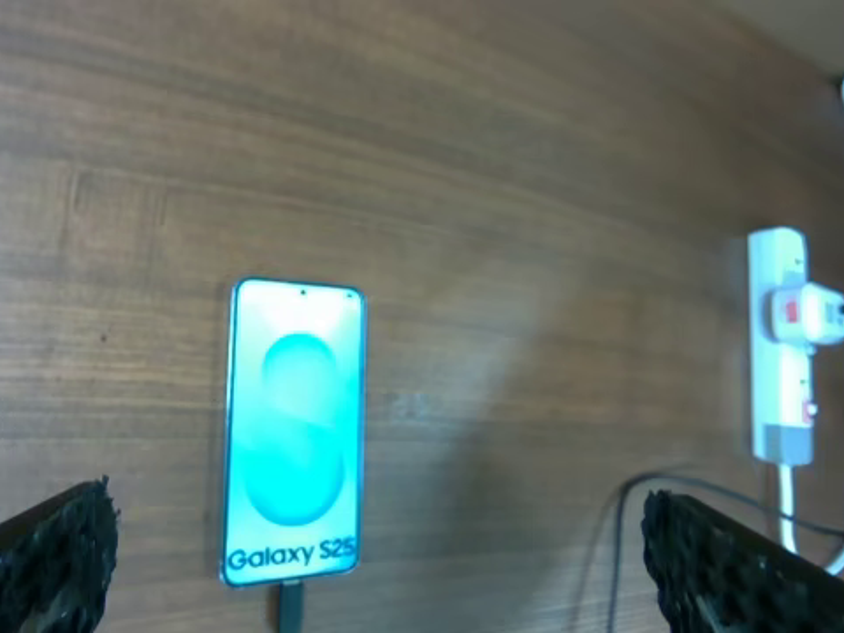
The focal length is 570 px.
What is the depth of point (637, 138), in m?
0.449
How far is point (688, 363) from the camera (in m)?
0.448
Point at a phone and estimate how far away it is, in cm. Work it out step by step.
Pixel: (296, 340)
Edge pixels: (289, 579), (301, 284)
Size in pixels = √((301 − 289)² + (579 − 284)²) = 295 px
True size ≈ 14.3 cm
Depth = focal length × true size ÷ size in pixels = 570 × 14.3 ÷ 295 = 27.6 cm
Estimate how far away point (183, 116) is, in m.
0.279
